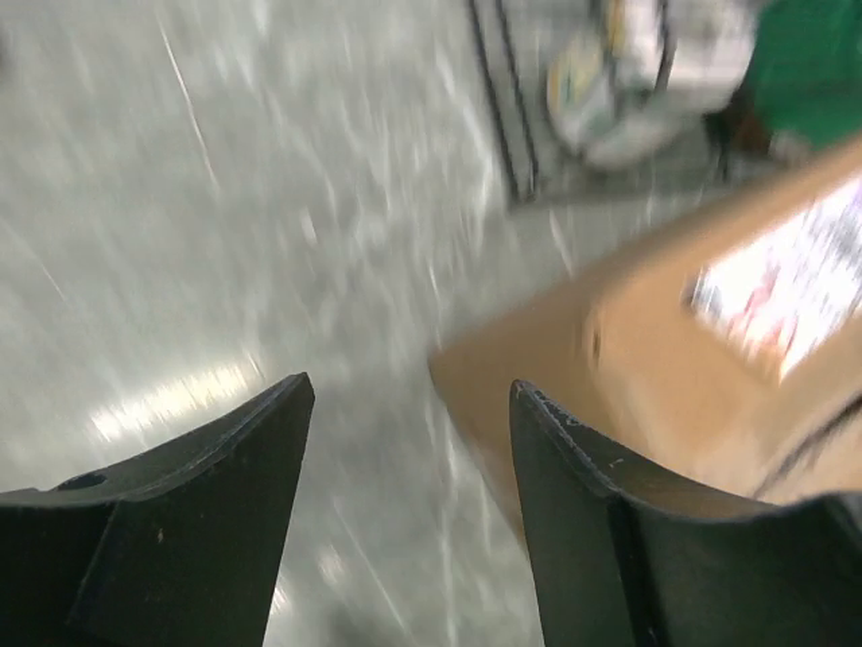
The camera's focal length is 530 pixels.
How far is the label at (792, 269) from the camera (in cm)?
23.0
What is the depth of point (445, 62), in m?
0.399
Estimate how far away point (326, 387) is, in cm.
34.1
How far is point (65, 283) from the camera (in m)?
0.304
